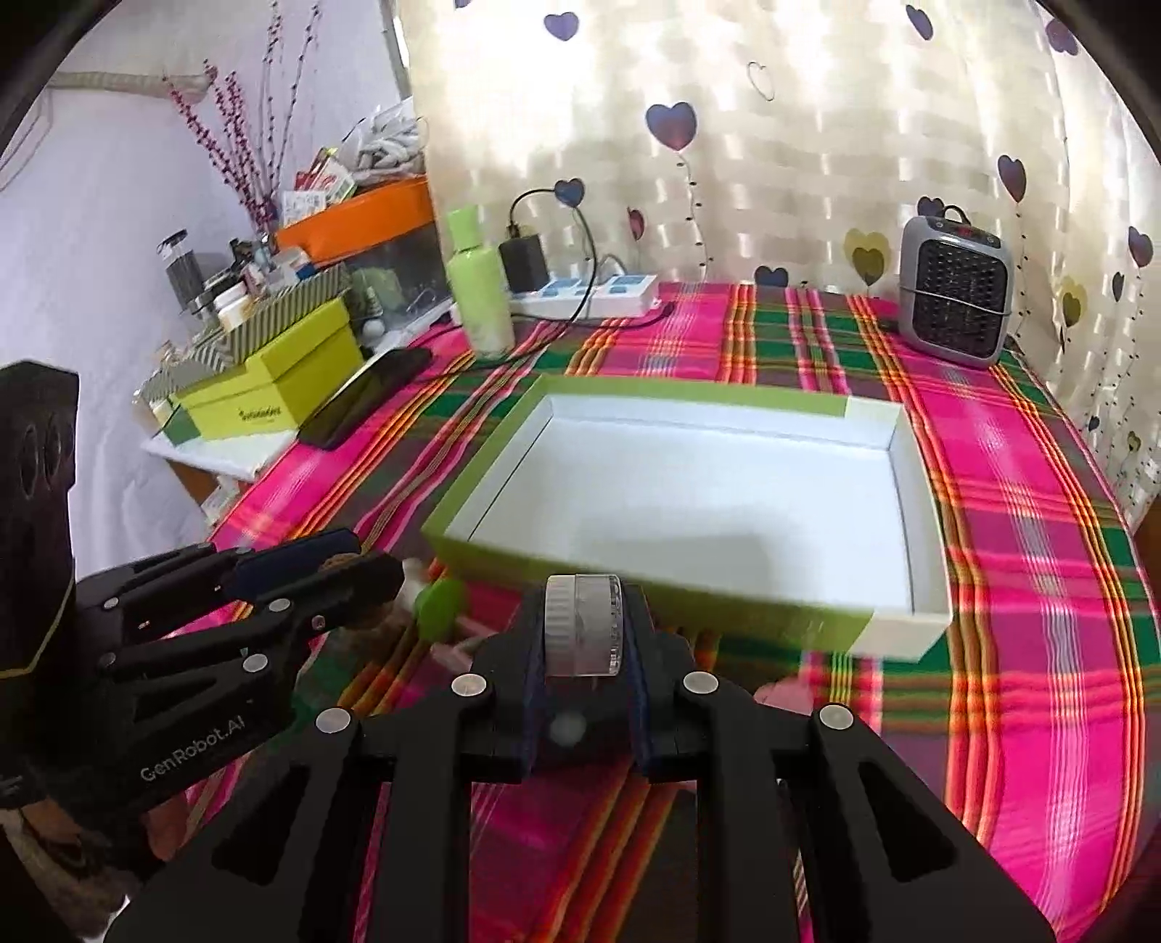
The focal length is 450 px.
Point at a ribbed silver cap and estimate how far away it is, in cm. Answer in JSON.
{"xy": [585, 635], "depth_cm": 10.2}
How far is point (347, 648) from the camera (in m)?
0.207
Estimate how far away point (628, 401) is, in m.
0.292
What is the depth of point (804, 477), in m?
0.235
